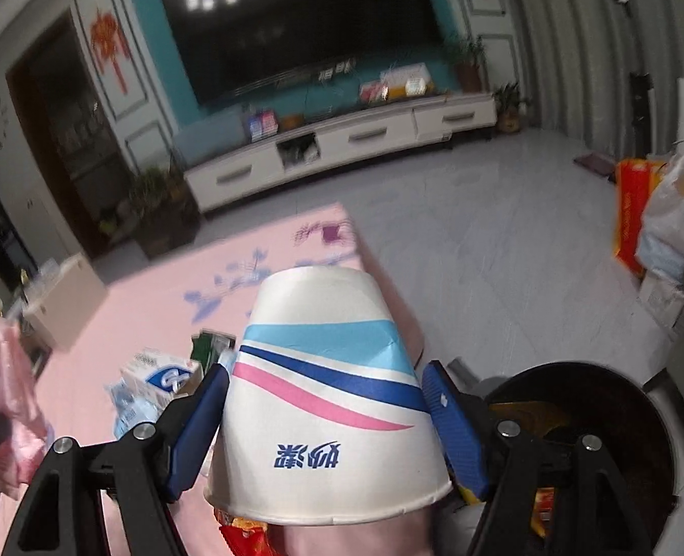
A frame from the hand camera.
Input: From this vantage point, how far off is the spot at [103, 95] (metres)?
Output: 1.499 metres
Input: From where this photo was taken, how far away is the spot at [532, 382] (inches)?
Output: 9.0 inches
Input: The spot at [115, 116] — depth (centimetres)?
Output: 162.1 centimetres
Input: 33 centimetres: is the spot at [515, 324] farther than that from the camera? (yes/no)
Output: yes
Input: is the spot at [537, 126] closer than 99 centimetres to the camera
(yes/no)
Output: no
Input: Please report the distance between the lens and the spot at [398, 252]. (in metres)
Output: 1.139 metres
